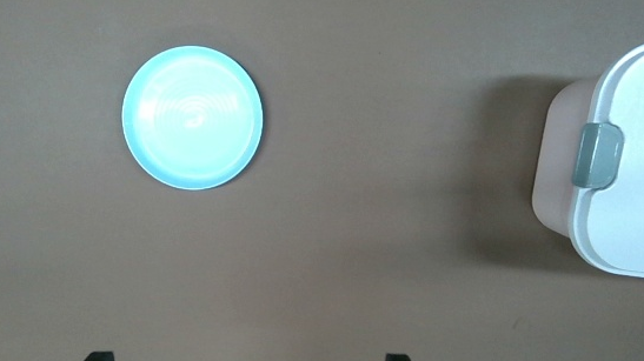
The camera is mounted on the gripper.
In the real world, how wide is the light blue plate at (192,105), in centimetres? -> Roughly 18.4 cm.
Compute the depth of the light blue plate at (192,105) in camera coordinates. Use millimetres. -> Roughly 605 mm.
